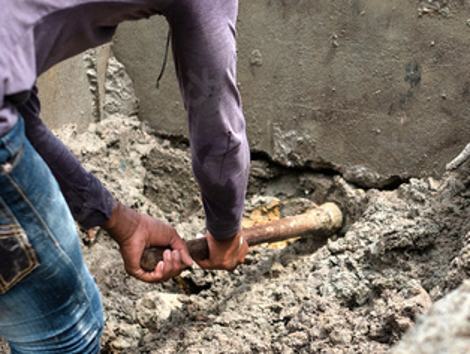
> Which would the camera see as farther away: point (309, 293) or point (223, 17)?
point (309, 293)
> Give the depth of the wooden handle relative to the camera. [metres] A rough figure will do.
1.8 metres
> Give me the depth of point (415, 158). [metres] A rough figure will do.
2.0 metres
